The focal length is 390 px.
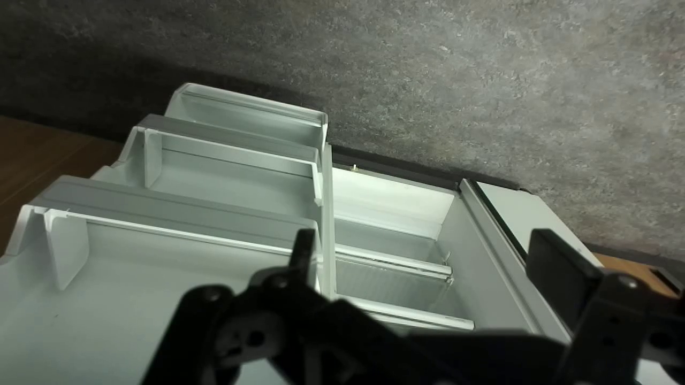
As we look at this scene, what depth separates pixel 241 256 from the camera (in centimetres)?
66.6

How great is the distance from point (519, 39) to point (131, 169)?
1.202 m

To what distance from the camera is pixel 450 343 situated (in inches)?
3.67

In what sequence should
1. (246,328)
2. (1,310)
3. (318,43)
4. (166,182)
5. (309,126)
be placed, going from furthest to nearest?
1. (318,43)
2. (309,126)
3. (166,182)
4. (1,310)
5. (246,328)

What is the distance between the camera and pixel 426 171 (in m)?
1.524

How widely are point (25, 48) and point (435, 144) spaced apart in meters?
1.430

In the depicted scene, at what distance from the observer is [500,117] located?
1.429 meters

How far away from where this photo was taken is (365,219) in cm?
145.4

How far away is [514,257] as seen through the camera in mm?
1053

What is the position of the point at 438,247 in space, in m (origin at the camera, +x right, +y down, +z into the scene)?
(0.349, 0.199, 1.456)

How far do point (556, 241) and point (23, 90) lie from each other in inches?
68.18

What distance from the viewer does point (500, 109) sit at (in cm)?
141.3

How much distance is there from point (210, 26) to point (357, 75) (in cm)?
49.6

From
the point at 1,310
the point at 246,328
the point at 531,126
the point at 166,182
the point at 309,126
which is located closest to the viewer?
the point at 246,328

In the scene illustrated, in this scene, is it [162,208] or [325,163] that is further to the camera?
[325,163]

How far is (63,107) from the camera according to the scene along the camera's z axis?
54.57 inches

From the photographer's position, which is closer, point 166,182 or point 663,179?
point 166,182

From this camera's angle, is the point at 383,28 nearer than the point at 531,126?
Yes

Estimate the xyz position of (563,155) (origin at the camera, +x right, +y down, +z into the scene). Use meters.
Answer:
(0.847, -0.146, 1.521)

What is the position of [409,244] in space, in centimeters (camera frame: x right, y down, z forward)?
(23.9, 18.5, 143.9)

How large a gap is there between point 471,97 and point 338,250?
0.716m

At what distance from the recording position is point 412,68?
1.330 meters

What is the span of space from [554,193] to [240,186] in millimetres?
1301
